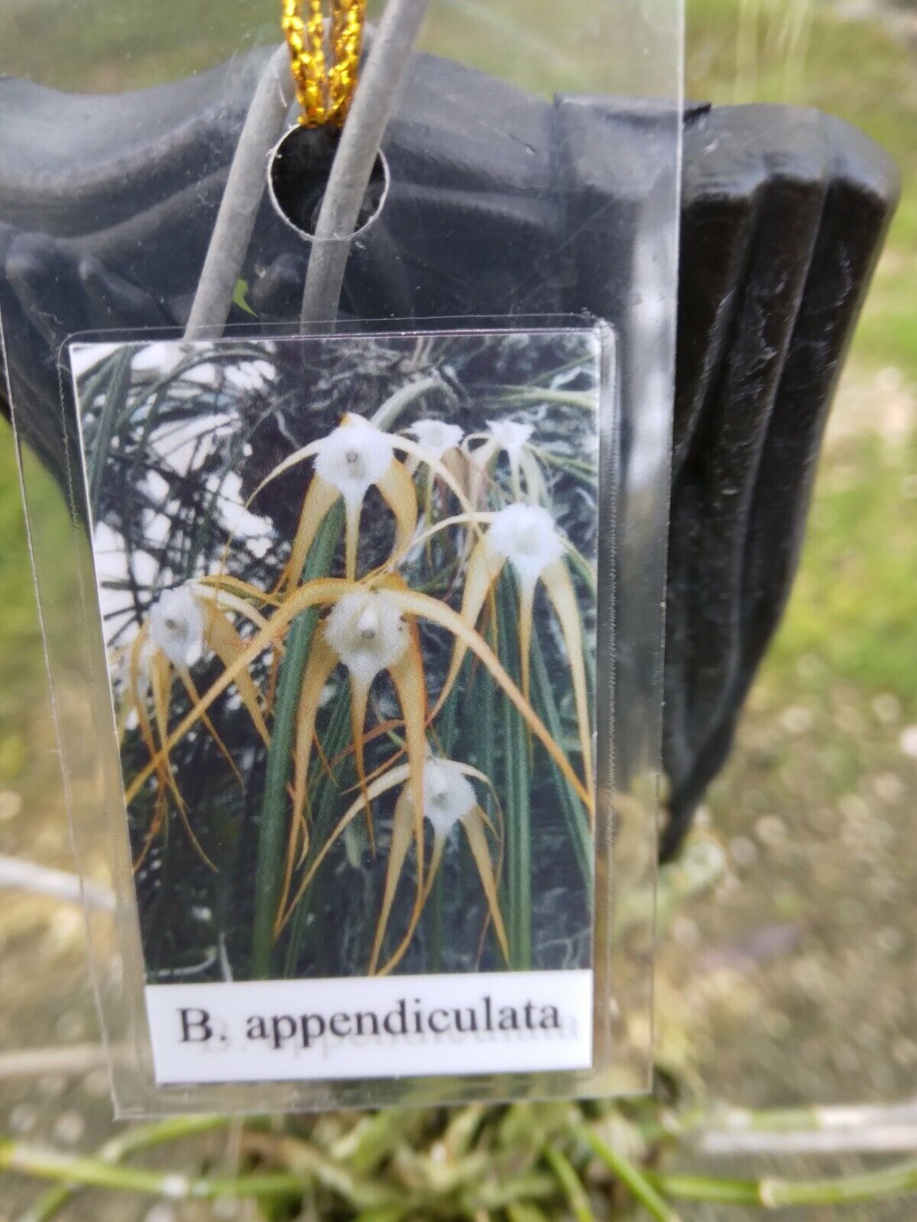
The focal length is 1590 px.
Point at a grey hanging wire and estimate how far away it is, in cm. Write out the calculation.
Pixel: (241, 199)
Opposite edges: (199, 339), (285, 46)
Size in pixels = sqrt((285 - 199)**2 + (339 - 46)**2) = 305 px
True size ~ 2.8 cm
Distance from the camera = focal length * true size / size in pixels = 1590 * 2.8 / 305 = 14.6 cm
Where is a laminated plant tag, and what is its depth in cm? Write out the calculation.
Pixel: (361, 692)
Opposite edges: (330, 337), (385, 1077)
Size in pixels = sqrt((385 - 330)**2 + (1077 - 337)**2) = 742 px
True size ~ 7.3 cm
Distance from the camera = focal length * true size / size in pixels = 1590 * 7.3 / 742 = 15.6 cm
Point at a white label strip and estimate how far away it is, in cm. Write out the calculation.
Pixel: (370, 1026)
Opposite edges: (153, 1032), (590, 1018)
Size in pixels = sqrt((590 - 153)**2 + (1032 - 1018)**2) = 437 px
True size ~ 4.6 cm
Distance from the camera = focal length * true size / size in pixels = 1590 * 4.6 / 437 = 16.7 cm
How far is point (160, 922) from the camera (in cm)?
16.5
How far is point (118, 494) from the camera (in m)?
0.153
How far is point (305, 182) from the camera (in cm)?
15.0
